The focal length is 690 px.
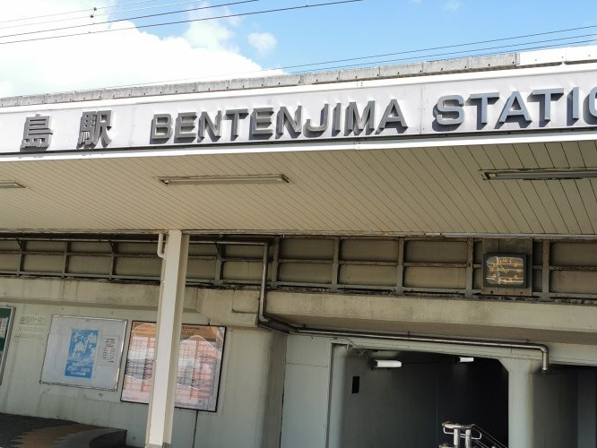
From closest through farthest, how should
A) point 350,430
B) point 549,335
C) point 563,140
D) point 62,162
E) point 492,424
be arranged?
point 563,140 < point 62,162 < point 549,335 < point 350,430 < point 492,424

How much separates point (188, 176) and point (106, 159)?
0.94m

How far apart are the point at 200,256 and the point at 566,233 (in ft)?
20.6

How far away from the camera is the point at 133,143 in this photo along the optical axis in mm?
7210

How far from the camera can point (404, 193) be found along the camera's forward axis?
766 centimetres

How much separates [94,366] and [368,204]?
746cm

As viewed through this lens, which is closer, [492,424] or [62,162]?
[62,162]

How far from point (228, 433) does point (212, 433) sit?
1.04 feet

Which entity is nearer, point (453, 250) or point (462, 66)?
point (462, 66)

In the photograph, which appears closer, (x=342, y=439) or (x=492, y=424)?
(x=342, y=439)

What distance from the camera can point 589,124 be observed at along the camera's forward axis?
5517mm

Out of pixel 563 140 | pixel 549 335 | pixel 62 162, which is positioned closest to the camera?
pixel 563 140

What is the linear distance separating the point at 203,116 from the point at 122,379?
24.7 feet

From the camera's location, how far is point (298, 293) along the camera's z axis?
11402 millimetres

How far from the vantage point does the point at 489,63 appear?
19.7 feet

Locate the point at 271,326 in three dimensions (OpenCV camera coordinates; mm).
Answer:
(-467, 1737, 11698)

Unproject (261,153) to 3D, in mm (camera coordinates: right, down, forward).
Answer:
(-368, -695, 6739)

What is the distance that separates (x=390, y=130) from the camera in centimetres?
619

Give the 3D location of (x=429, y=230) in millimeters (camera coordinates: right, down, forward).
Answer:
(1756, 87, 9263)

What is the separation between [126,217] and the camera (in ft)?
32.9

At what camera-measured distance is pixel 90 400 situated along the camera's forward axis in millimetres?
13034

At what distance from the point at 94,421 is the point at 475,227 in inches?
322

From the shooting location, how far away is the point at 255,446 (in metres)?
11.6
